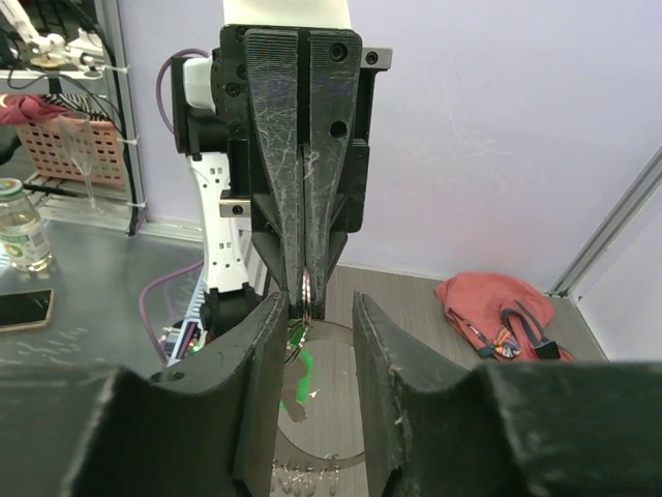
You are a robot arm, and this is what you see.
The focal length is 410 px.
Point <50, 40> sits 107 cm from the camera.
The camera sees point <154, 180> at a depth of 83 cm.
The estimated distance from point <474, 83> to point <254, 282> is 54 cm.
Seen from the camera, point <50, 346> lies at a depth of 63 cm.
